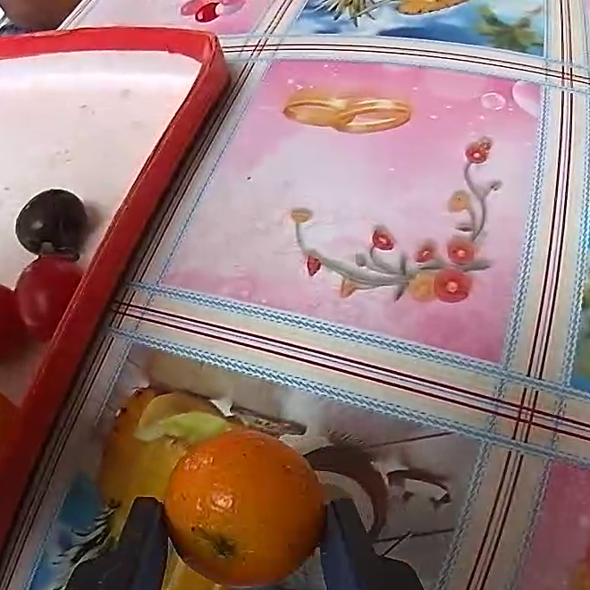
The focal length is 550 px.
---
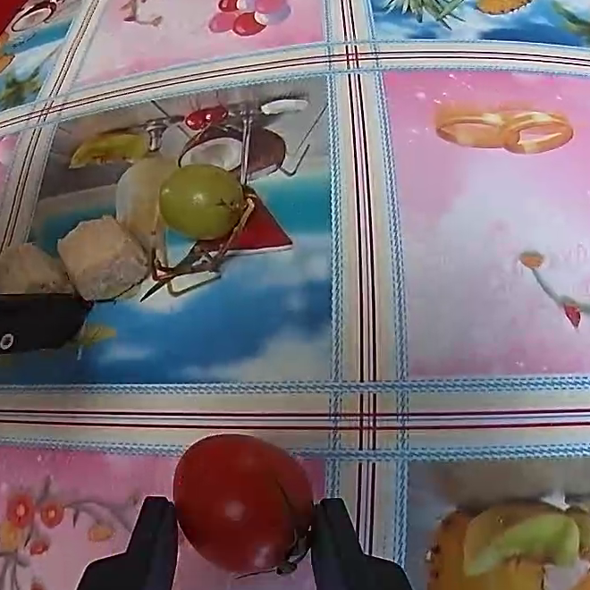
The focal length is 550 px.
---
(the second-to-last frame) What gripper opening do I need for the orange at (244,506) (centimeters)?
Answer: 3.3
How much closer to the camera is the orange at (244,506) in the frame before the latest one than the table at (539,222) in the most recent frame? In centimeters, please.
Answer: 5.1
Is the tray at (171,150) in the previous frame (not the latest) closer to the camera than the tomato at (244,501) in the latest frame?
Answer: No
